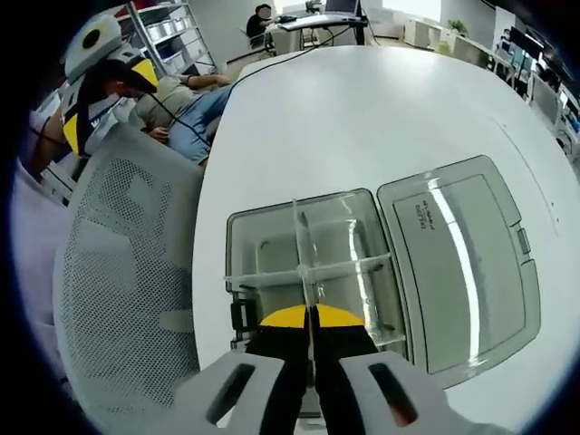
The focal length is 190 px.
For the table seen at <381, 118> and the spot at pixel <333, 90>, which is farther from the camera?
The spot at pixel <333, 90>.
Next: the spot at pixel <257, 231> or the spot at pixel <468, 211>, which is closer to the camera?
The spot at pixel <468, 211>.
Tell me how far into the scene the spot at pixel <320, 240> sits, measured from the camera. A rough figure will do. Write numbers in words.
Seventeen centimetres.
